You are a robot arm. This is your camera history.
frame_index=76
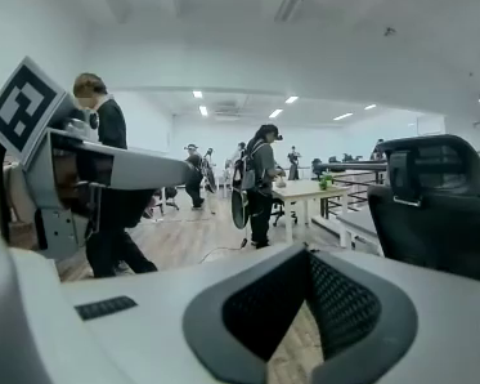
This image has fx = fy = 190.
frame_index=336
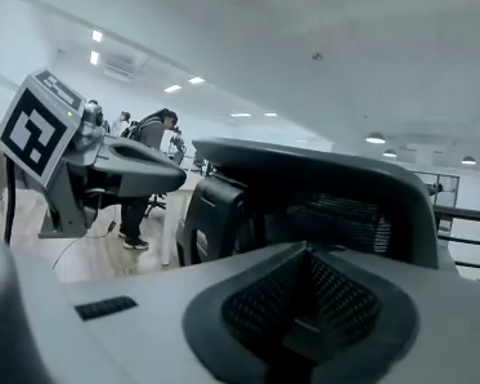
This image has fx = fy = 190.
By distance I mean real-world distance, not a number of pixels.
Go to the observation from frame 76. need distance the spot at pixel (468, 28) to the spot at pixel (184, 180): 432cm
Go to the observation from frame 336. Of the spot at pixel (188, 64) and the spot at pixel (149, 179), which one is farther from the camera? the spot at pixel (188, 64)
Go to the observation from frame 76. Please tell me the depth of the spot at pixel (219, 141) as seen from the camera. 531cm
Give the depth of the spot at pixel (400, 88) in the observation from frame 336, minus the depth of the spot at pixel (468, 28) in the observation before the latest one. 167cm
